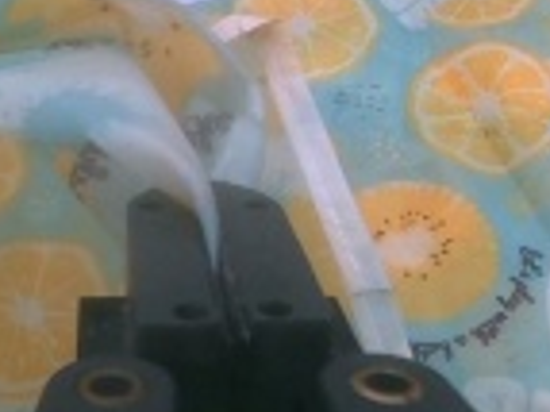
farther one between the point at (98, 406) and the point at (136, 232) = point at (136, 232)
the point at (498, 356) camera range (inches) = 8.7
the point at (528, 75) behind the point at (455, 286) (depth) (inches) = 1.7
